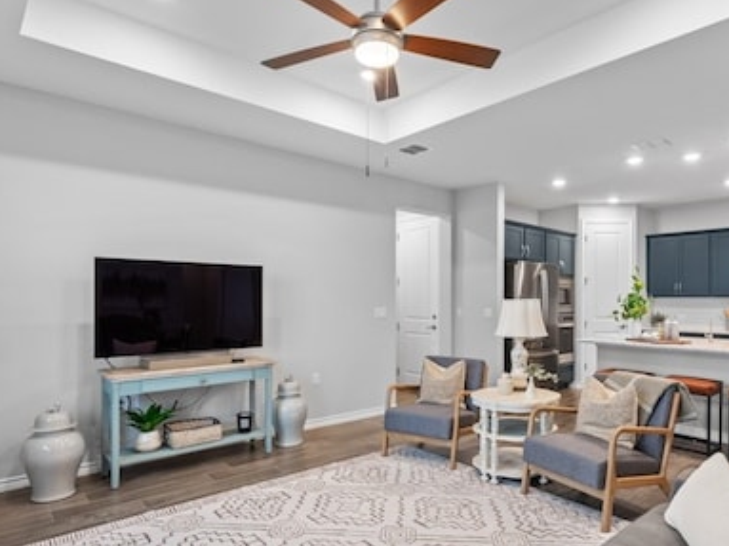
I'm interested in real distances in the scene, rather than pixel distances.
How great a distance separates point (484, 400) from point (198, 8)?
3135 mm

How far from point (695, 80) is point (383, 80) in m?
2.04

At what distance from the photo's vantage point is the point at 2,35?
10.6 ft

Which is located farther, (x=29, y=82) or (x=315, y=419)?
(x=315, y=419)

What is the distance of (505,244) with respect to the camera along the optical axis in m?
6.67

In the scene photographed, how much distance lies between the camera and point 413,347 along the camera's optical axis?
24.0ft

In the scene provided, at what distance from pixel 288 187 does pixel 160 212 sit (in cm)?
122

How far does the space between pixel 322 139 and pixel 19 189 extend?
7.43 ft

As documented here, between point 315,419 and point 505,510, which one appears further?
point 315,419

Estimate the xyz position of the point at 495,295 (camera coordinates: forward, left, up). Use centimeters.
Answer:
(618, -160, -28)

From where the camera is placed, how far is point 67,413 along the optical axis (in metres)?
3.72

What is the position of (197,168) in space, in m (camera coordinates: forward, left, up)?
(4.66, 1.38, 0.87)

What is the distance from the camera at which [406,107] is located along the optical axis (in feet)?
15.2

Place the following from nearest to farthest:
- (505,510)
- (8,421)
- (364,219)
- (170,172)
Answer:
1. (505,510)
2. (8,421)
3. (170,172)
4. (364,219)

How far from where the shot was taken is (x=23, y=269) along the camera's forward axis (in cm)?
385

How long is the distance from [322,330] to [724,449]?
3.77m

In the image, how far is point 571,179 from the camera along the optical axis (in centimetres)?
605

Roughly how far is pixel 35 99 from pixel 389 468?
3647 millimetres

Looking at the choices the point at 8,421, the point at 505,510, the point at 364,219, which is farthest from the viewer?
the point at 364,219

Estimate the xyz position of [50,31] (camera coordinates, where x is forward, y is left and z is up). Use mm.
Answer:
(3288, 1776, 1378)

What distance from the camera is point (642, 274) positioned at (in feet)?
24.9

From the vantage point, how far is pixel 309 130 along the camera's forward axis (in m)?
4.56

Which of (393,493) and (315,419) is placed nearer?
(393,493)
